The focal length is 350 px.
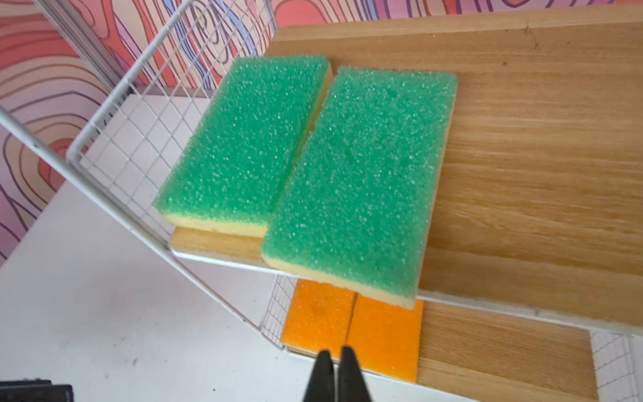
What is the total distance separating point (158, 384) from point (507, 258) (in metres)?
0.41

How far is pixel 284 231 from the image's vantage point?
157 millimetres

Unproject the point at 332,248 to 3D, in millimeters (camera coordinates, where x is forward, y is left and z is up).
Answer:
(149, -5, -18)

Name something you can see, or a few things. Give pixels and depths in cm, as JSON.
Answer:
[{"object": "shelf", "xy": [606, 161], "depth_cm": 15.7}]

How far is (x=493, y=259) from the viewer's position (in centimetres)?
14.8

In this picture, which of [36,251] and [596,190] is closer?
[596,190]

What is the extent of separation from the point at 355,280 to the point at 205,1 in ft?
1.79

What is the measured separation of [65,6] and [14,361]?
0.54 m

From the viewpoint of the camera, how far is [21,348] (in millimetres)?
476

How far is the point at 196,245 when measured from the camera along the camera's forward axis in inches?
7.59

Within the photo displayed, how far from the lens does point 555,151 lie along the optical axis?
6.52 inches

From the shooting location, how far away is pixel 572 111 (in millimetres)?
175

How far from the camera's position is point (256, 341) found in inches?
16.20

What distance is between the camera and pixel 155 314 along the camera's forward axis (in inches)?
17.98

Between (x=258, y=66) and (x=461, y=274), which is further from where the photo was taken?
(x=258, y=66)

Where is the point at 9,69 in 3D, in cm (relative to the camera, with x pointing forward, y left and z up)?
(57.0, 51.5, 20.5)

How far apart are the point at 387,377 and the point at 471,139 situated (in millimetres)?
251

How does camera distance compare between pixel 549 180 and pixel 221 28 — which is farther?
pixel 221 28
